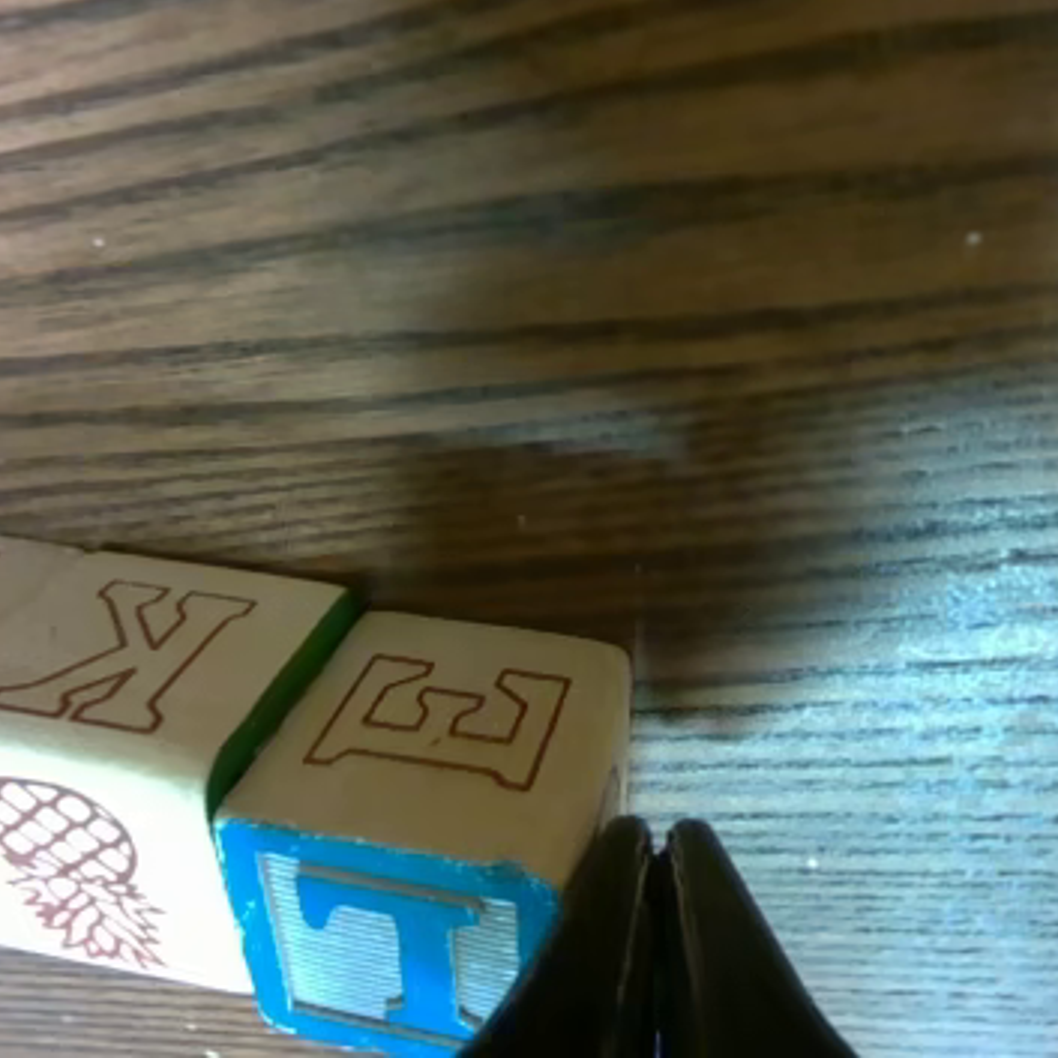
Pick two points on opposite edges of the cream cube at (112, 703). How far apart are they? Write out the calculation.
Actual size ≈ 4.0 cm
Opposite edges: (43, 953), (153, 560)
Apparent size = sqrt((153 - 43)^2 + (953 - 560)^2) = 408 px
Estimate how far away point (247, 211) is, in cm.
8.5
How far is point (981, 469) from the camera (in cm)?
8.6
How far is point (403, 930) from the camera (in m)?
0.083
